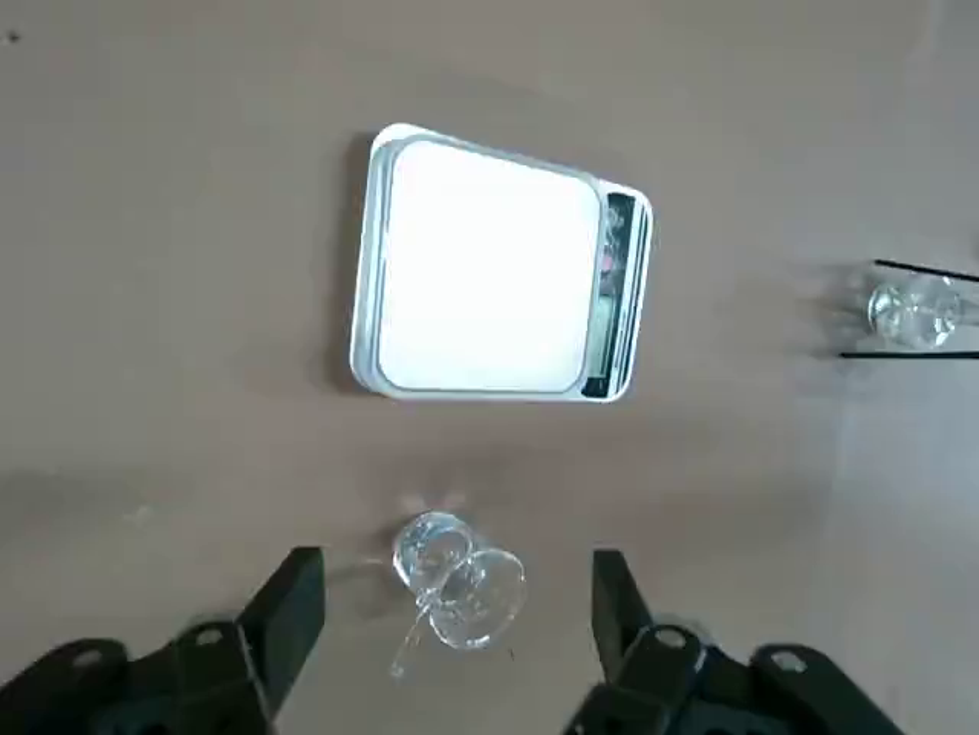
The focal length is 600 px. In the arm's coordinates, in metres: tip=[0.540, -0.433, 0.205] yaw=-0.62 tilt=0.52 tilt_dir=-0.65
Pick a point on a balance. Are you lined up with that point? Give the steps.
Balance: at (490, 268)
Spot straight below the gripper: (299, 420)
Error right in the image ≈ 0.104 m
Error up in the image ≈ 0.084 m
Image right, in the arm's axes = (cos(yaw), sin(yaw)) = (cos(-0.62), sin(-0.62)) = (0.814, -0.581)
Image up, in the arm's axes = (-sin(yaw), cos(yaw)) = (0.581, 0.814)
Move = error right · image right + error up · image up = 0.104 · (0.814, -0.581) + 0.084 · (0.581, 0.814) = (0.133, 0.008) m
Goal = tip + move = (0.540, -0.433) + (0.133, 0.008) = (0.673, -0.425) m
Distance to move = √(0.133² + 0.008²) = 0.133 m
Lined up (within 0.02 m)? 0.133 ≥ 0.02, so no
